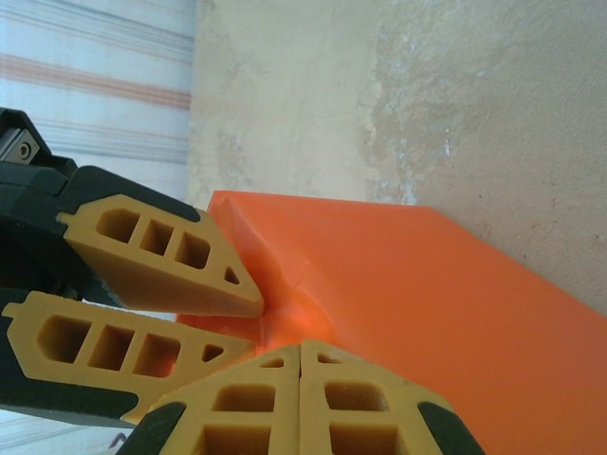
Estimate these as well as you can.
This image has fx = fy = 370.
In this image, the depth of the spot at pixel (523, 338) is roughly 13 cm.
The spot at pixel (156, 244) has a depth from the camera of 12 cm.
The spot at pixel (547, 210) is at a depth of 19 cm.
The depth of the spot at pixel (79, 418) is 9 cm.
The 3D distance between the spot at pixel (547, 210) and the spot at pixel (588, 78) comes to 6 cm.
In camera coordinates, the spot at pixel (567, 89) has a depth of 18 cm.
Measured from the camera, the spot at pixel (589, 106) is 17 cm away.
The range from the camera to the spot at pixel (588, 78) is 17 cm.
